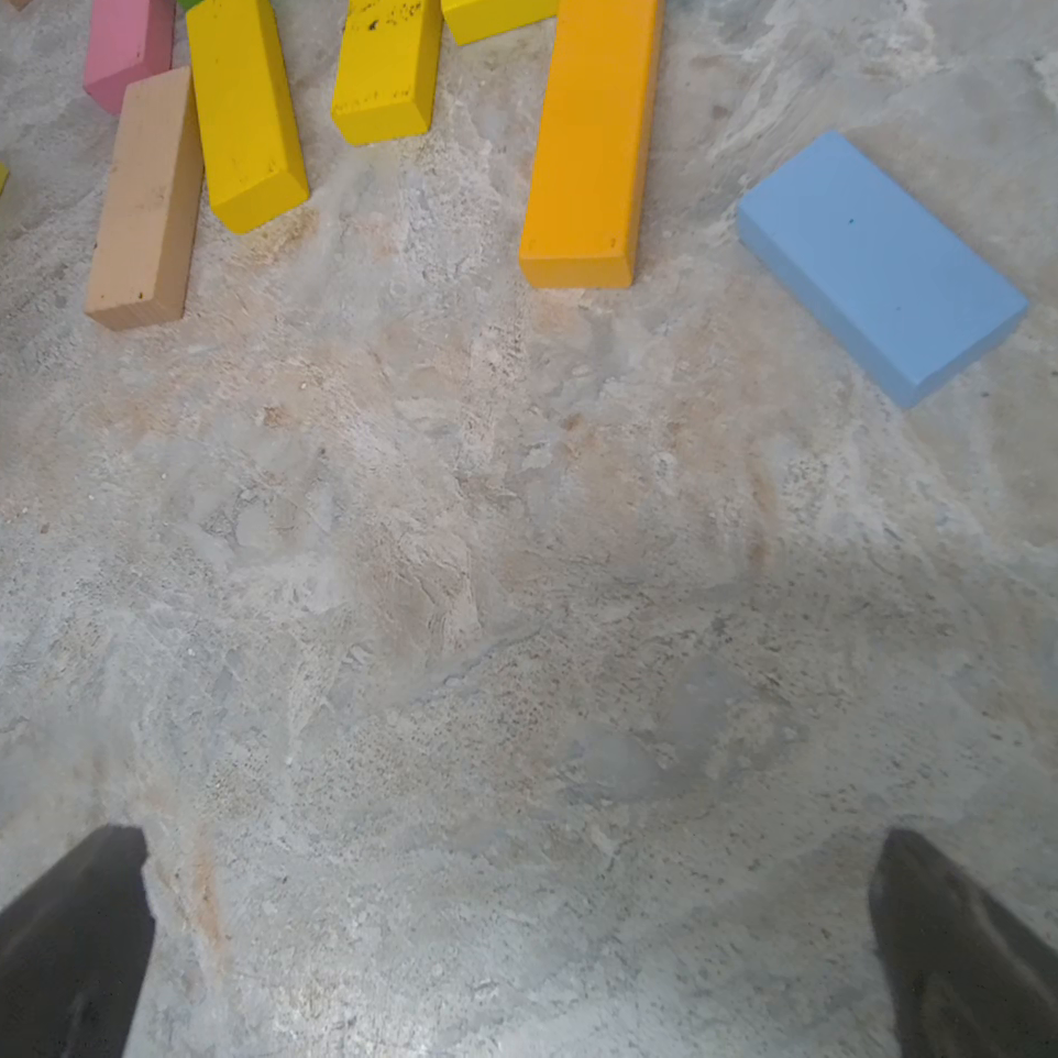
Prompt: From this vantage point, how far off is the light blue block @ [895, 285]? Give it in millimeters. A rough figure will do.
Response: Approx. 166mm

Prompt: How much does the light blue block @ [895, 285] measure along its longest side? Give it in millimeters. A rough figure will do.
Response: Approx. 61mm

